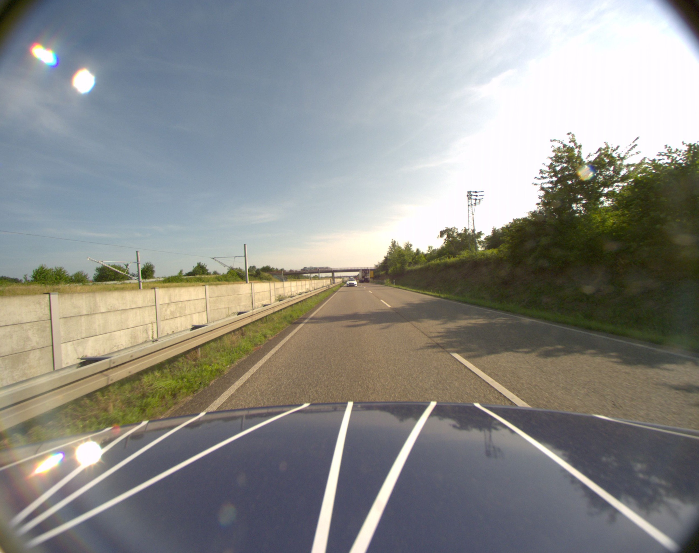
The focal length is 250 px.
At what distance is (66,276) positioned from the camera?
1784 inches

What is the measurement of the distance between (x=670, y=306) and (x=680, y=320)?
83 centimetres

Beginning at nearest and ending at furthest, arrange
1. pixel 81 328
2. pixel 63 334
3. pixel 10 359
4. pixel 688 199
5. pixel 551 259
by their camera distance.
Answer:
pixel 688 199 → pixel 10 359 → pixel 63 334 → pixel 81 328 → pixel 551 259

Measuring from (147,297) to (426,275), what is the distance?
31.5m

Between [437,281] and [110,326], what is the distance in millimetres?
27772

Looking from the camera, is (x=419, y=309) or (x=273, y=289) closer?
(x=419, y=309)

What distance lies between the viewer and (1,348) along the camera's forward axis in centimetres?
814

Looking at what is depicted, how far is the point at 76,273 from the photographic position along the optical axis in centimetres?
4897

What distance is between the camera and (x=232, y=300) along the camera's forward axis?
71.8 feet

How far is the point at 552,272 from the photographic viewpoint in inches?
526

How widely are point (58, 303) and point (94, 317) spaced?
1.49 metres

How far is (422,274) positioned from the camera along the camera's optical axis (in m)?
39.3

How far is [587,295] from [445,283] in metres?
16.4

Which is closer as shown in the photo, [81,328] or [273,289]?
[81,328]

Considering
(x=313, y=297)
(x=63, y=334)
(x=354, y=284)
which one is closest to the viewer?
(x=63, y=334)

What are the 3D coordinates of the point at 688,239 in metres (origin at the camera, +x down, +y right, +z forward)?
(-1.25, 10.82, 7.86)

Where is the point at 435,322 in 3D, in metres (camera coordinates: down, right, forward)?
(1.52, 2.98, 8.63)

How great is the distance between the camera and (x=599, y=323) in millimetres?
8329

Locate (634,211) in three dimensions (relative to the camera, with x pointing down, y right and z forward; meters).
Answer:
(-2.40, 10.04, 8.67)

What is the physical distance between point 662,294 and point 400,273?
157 feet

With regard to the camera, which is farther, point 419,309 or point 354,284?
point 354,284

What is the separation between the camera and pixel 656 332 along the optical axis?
6.71 meters

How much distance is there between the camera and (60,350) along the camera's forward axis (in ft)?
31.8
